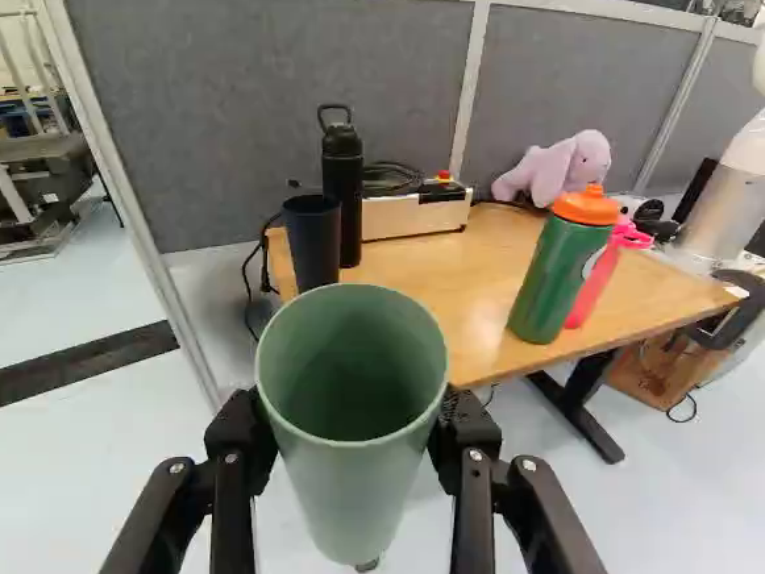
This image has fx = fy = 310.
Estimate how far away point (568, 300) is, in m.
0.423
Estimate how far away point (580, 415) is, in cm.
112.1
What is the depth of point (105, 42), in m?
0.560
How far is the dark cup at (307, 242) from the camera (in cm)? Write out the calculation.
Physical size ≈ 8.0 cm
Opposite edges: (289, 246), (340, 235)
Size in the image = √((340 - 289)² + (246 - 235)²) = 52 px
Distance = focal length × physical size / size in the image = 310 × 8.0 / 52 = 47.7 cm
